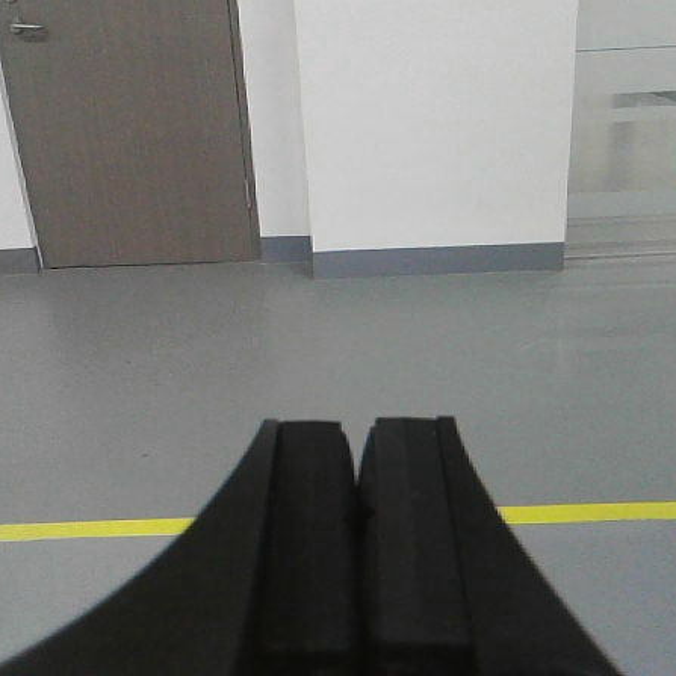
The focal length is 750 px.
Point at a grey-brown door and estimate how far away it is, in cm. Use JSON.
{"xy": [118, 103], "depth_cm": 291.7}
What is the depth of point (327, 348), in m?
2.29
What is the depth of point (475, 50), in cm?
260.3
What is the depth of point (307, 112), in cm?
268.7
